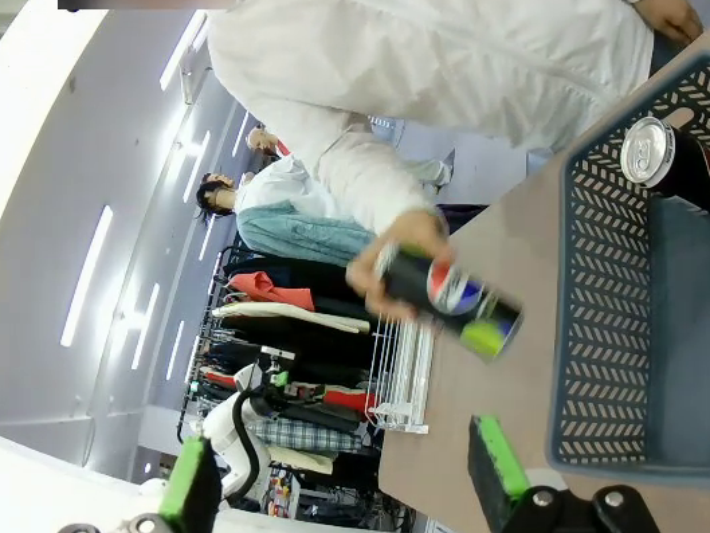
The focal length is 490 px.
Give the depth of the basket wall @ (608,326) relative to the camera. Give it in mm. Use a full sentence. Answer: From where the picture was taken, the basket wall @ (608,326) is about 429 mm away.
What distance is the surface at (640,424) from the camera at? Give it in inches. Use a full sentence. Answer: The surface at (640,424) appears at a camera distance of 16.1 in.
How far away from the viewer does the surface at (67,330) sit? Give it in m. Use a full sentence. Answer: The surface at (67,330) is at a depth of 3.041 m.
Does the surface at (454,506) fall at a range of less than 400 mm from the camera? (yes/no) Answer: No.
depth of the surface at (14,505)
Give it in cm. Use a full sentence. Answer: Relative to the camera, the surface at (14,505) sits at a depth of 130.3 cm.
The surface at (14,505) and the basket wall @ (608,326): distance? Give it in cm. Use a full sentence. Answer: The estimated distance from the basket wall @ (608,326) to the surface at (14,505) is 190.9 cm.
